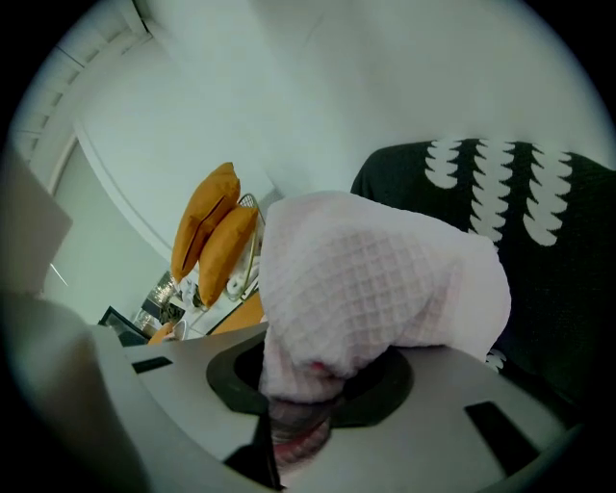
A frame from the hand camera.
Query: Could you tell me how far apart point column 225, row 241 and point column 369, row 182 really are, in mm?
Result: My estimate is 461 millimeters.
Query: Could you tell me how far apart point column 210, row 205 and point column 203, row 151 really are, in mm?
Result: My estimate is 682 millimeters.
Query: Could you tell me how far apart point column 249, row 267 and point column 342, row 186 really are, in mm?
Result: My estimate is 428 millimeters.
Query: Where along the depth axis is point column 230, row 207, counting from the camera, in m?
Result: The camera is 0.508 meters from point column 230, row 207.
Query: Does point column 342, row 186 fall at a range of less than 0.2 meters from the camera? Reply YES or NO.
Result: NO
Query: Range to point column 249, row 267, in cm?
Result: The depth is 48.8 centimeters.
